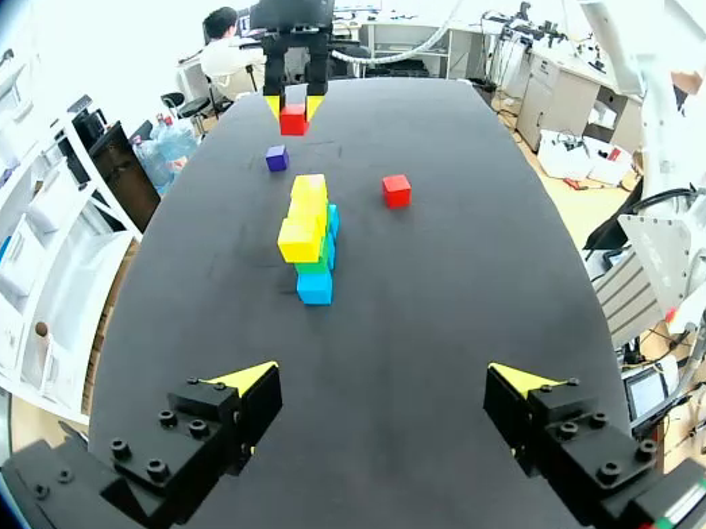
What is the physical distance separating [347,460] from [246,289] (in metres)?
0.218

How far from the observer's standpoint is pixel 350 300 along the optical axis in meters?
0.302

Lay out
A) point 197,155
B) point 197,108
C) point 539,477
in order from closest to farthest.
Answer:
point 539,477, point 197,155, point 197,108

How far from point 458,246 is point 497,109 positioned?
96.94 inches

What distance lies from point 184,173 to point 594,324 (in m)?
0.731

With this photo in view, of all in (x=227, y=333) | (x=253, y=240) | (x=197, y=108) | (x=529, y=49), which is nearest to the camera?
(x=227, y=333)

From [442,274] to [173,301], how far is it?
0.341 meters

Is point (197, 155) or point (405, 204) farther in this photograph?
point (197, 155)

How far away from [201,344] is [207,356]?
0.057 feet

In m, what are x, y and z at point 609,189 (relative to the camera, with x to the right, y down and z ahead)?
(1.943, -0.589, 1.457)

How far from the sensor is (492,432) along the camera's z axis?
20.5 centimetres

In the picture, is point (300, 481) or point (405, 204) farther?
point (405, 204)

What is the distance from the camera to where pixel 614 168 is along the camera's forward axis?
1.364m

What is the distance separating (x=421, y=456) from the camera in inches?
8.00

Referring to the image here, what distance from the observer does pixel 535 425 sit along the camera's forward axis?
2.26 inches

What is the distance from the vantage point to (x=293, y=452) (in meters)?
0.215

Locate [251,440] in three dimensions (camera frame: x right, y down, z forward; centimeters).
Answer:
(-3.6, 5.9, 7.9)

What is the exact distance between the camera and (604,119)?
50.69 inches

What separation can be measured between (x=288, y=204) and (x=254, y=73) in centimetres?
186.5

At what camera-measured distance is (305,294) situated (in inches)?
11.27

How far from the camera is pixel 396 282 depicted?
1.014 feet

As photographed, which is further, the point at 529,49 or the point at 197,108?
the point at 197,108

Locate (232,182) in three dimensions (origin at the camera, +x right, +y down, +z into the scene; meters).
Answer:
(-0.209, -0.139, 0.446)
